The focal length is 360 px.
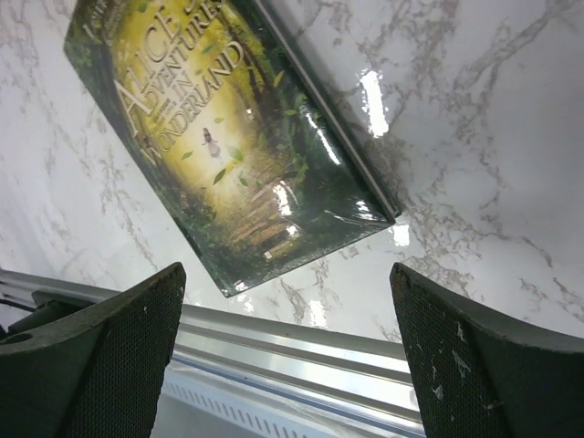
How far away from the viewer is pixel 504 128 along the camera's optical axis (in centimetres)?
13.8

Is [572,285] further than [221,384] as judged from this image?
No

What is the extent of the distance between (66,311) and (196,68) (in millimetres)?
438

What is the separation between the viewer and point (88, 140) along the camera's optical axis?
0.31 m

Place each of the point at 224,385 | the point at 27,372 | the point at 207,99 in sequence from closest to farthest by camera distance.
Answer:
the point at 27,372 → the point at 207,99 → the point at 224,385

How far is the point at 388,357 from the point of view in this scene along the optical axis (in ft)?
0.71

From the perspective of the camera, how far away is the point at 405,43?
0.477 ft

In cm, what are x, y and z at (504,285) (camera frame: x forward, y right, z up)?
(16.3, 9.9, -3.0)

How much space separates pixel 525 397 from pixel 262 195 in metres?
0.15

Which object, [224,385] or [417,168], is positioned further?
[224,385]

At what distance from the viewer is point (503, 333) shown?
7.7cm

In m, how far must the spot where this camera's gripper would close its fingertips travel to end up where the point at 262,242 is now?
0.07

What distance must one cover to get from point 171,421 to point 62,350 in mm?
471

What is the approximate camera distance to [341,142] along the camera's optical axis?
0.16 meters

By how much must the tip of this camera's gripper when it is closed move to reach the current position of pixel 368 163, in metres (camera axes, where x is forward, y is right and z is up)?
(0.025, 0.040, 0.048)

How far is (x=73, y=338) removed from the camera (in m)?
0.08

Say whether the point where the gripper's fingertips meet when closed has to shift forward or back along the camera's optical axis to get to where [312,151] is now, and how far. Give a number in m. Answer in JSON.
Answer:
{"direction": "forward", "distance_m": 0.022}

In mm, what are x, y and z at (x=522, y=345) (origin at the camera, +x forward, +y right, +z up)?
(67, 44, -24)

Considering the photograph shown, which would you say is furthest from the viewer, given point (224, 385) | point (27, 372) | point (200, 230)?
point (224, 385)

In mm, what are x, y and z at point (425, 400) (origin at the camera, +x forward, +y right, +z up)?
(110, 42, -56)

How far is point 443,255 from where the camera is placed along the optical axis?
0.17 metres

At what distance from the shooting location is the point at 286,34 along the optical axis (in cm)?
17.2

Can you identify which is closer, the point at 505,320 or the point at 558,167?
the point at 505,320

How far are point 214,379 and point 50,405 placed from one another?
0.30m

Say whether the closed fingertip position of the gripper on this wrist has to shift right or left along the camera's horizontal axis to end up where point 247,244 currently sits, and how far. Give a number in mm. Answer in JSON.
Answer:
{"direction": "left", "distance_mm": 25}

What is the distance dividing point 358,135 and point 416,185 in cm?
3.7

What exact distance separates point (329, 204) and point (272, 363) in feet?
0.56
